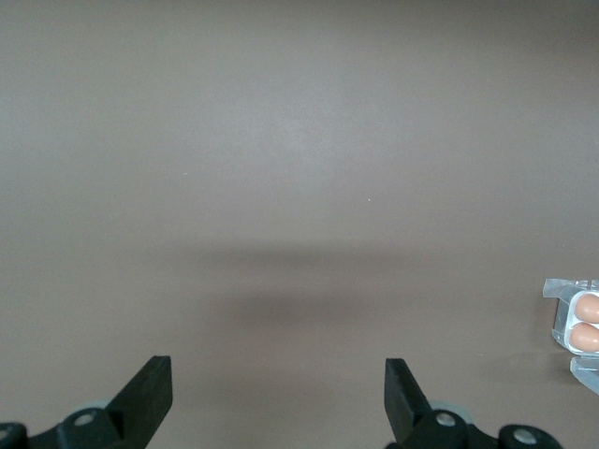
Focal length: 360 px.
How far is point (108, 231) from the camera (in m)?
0.543
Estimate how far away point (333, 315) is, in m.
0.563
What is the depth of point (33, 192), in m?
0.534
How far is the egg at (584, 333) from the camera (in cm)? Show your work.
Physical span ≈ 4.1 cm
Edges: (584, 323), (584, 351)
Span in the image = 351 - 323 = 28 px
Depth = focal length · physical span / span in the image = 360 · 4.1 / 28 = 52.7 cm
